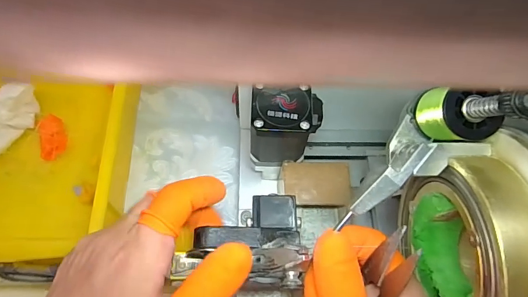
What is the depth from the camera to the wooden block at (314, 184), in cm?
28.5
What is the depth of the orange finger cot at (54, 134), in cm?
34.2
